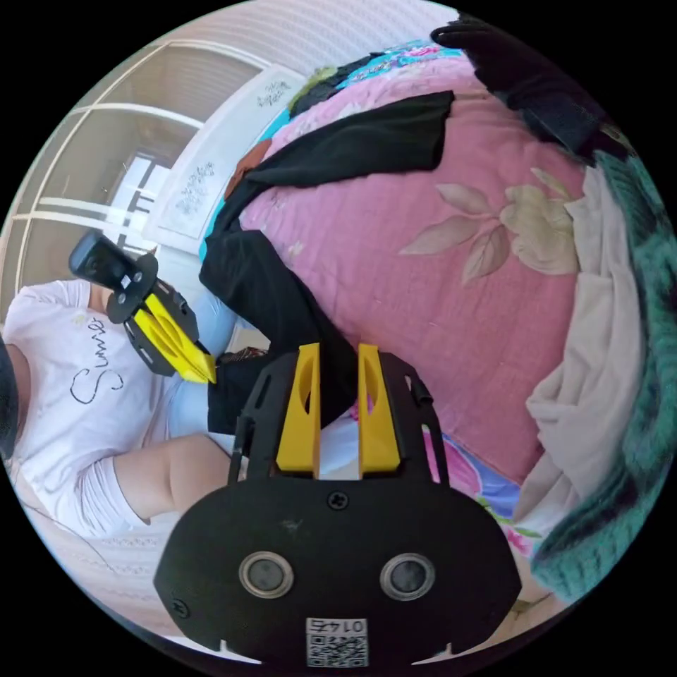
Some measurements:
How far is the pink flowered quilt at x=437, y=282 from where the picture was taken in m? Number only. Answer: 0.14
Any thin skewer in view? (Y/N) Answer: N
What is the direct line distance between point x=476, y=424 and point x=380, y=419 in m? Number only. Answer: 0.10
